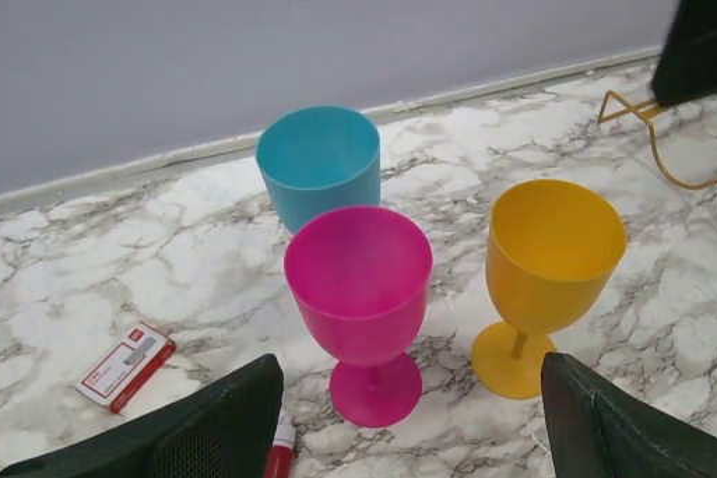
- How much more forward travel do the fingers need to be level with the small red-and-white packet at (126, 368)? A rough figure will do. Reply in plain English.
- That'd be 0.15 m.
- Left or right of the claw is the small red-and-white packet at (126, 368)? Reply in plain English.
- The small red-and-white packet at (126, 368)? left.
